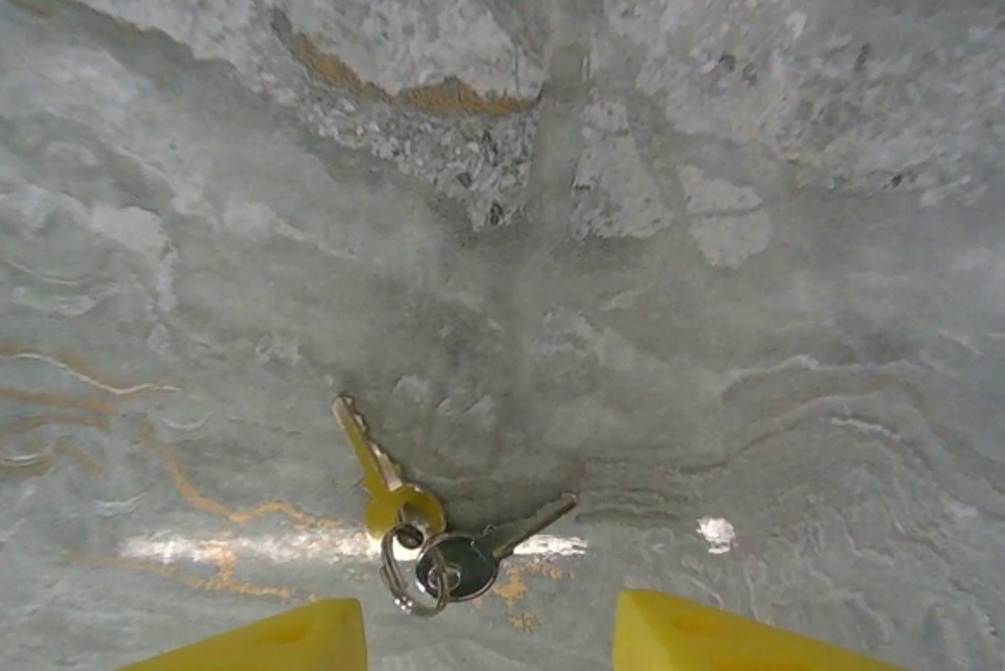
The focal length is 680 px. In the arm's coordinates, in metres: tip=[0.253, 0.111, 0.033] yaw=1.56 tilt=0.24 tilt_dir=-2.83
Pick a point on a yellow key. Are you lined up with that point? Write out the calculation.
Yellow key: pixel (399, 501)
Going straight down, the gripper lands at: (499, 553)
Offset right in the image ≈ -0.016 m
Offset up in the image ≈ 0.009 m
Image right, in the arm's axes = (cos(yaw), sin(yaw)) = (cos(1.56), sin(1.56)) = (0.011, 1.000)
Image up, in the arm's axes = (-sin(yaw), cos(yaw)) = (-1.000, 0.011)
Move = offset right × image right + offset up × image up = -0.016 × (0.011, 1.000) + 0.009 × (-1.000, 0.011) = (-0.009, -0.016) m
Goal = tip + move = (0.253, 0.111) + (-0.009, -0.016) = (0.244, 0.095) m
Distance to move = √((-0.009)² + (-0.016)²) = 0.018 m
Lined up (within 0.02 m)? 0.018 < 0.02, so yes
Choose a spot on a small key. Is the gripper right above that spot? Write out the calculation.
Small key: pixel (471, 556)
Going straight down, the gripper lands at: (499, 553)
Offset right in the image ≈ -0.004 m
Offset up in the image ≈ -0.001 m
Image right, in the arm's axes = (cos(yaw), sin(yaw)) = (cos(1.56), sin(1.56)) = (0.011, 1.000)
Image up, in the arm's axes = (-sin(yaw), cos(yaw)) = (-1.000, 0.011)
Move = offset right × image right + offset up × image up = -0.004 × (0.011, 1.000) + (-0.001) × (-1.000, 0.011) = (0.001, -0.004) m
Goal = tip + move = (0.253, 0.111) + (0.001, -0.004) = (0.254, 0.107) m
Distance to move = √(0.001² + (-0.004)²) = 0.004 m
Lined up (within 0.02 m)? 0.004 < 0.02, so yes
